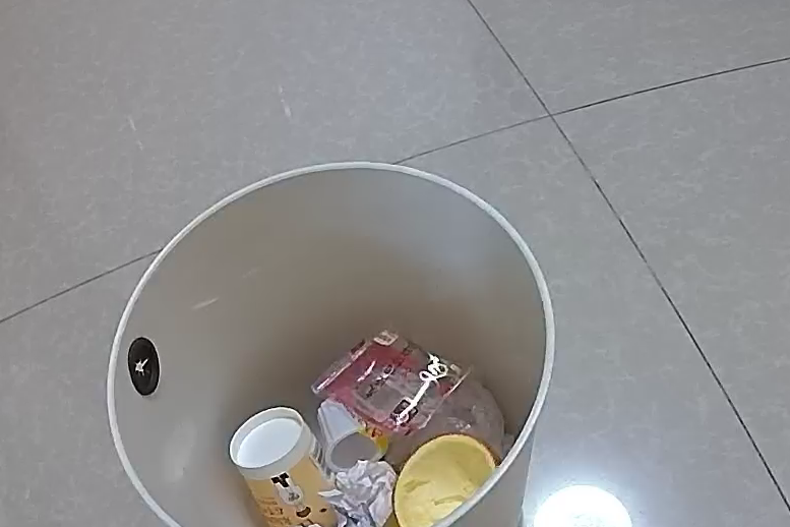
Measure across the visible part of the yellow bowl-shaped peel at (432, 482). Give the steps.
Actual size ≈ 7.7 cm
Endpoints: (395, 513), (483, 441)
Apparent size = sqrt((483 - 395)^2 + (513 - 441)^2) = 114 px
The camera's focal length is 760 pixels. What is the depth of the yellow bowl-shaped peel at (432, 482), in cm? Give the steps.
Depth = focal length * actual size / apparent size = 760 * 7.7 / 114 = 51.3 cm
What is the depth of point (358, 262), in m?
0.506
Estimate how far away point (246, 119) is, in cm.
83.4
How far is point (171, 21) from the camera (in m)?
0.942
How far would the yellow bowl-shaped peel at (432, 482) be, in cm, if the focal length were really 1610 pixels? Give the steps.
Depth = focal length * actual size / apparent size = 1610 * 7.7 / 114 = 108.7 cm
